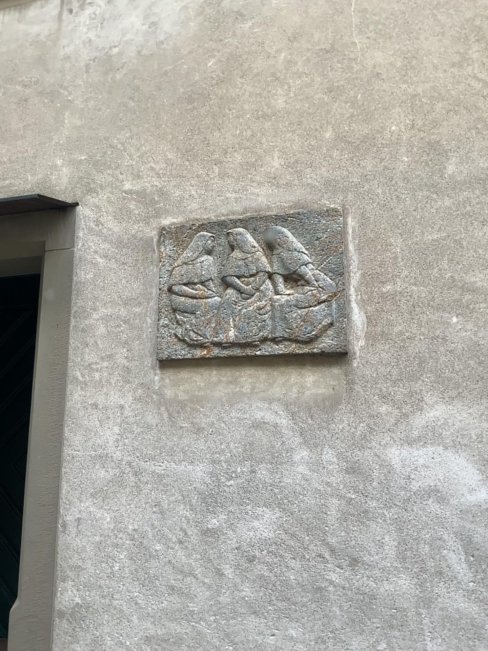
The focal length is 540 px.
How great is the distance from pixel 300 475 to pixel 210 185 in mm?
1254

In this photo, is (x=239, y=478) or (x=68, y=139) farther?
(x=68, y=139)

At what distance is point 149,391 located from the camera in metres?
2.22

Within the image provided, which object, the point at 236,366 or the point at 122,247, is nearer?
the point at 236,366

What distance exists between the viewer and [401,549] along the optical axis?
1.86 metres

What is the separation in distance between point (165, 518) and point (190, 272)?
3.22 feet

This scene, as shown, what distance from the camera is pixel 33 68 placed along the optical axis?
275cm

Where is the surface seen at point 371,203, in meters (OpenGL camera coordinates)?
(0.51, 0.46, -2.14)

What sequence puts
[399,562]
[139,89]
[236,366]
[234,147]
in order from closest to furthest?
[399,562] → [236,366] → [234,147] → [139,89]

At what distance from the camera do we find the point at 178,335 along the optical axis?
87.0 inches

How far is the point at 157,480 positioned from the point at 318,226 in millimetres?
1189

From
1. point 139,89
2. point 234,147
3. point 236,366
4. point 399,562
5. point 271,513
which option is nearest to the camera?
point 399,562

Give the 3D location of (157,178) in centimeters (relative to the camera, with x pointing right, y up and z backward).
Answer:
(-38, 63, -242)

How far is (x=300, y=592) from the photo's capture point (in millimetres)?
1916

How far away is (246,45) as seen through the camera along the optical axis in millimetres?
2445

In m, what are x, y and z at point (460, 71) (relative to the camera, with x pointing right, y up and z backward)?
(0.86, 0.98, -2.15)

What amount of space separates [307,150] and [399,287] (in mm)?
701

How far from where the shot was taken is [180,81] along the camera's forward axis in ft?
8.18

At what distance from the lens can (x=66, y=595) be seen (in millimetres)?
2127

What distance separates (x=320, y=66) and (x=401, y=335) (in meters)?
1.22

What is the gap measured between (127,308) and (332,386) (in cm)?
93

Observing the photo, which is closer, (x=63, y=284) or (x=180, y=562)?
(x=180, y=562)

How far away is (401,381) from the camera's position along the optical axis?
1974mm
